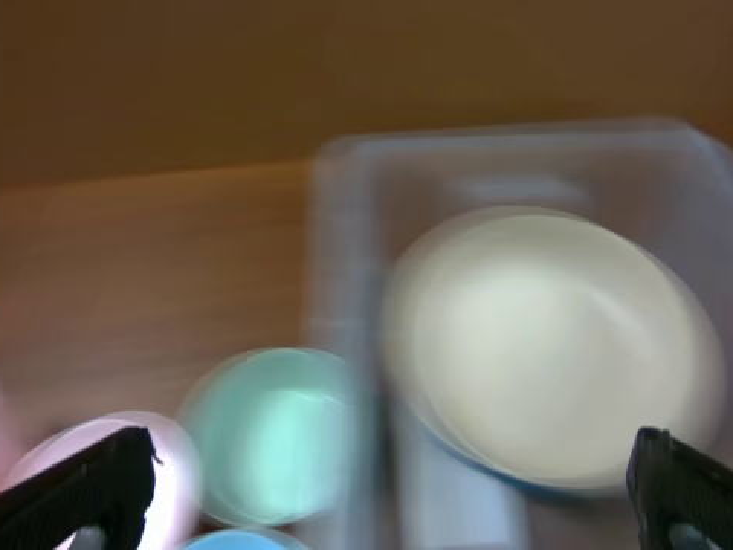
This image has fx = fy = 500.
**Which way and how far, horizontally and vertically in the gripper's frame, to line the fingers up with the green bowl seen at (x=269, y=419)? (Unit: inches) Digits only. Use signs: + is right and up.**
(-3.8, -7.7)

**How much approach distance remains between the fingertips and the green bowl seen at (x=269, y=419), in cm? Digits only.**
22.4

